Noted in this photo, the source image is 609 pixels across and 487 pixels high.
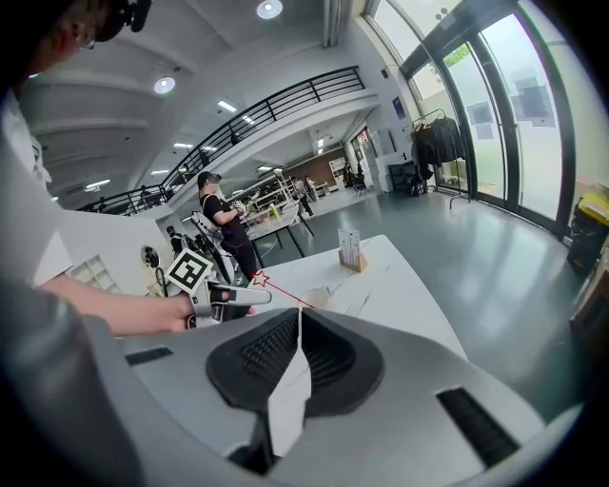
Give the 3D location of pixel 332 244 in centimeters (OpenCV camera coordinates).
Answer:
(51.1, 8.0, 243.5)

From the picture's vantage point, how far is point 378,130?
3066 millimetres

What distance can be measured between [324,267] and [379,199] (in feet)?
12.59

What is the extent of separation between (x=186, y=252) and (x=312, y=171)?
611.2cm

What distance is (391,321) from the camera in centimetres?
29.1

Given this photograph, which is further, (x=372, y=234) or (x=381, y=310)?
(x=372, y=234)

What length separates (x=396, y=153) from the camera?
2.98 meters

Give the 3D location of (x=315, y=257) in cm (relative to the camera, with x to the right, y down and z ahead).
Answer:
(6.4, 8.6, 72.1)

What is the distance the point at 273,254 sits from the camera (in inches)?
119.82

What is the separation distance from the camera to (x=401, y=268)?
0.42 metres

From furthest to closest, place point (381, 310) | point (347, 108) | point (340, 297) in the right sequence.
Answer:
point (347, 108)
point (340, 297)
point (381, 310)

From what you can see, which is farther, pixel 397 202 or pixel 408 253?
pixel 397 202

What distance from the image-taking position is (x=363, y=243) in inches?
25.30

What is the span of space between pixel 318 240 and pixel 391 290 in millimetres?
2504

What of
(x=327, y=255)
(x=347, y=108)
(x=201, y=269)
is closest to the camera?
(x=201, y=269)

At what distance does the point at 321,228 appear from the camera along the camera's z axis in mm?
3396

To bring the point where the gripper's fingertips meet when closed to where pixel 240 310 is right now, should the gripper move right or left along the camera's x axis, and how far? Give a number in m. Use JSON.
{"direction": "left", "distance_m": 0.119}

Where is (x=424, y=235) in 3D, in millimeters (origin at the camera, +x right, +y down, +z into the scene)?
(1640, -65, 1593)

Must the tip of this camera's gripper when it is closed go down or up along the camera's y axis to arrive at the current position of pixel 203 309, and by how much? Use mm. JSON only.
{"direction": "down", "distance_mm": 61}

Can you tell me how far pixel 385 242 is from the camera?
1.883 feet

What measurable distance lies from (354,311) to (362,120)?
19.554 ft

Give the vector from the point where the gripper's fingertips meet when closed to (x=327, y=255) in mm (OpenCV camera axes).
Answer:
(128, 20, 580)

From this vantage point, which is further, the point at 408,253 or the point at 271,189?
the point at 271,189

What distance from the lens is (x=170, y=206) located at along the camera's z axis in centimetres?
436.6

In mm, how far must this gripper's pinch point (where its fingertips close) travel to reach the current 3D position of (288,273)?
594

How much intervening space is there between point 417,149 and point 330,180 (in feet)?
12.63

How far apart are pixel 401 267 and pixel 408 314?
17.8 centimetres
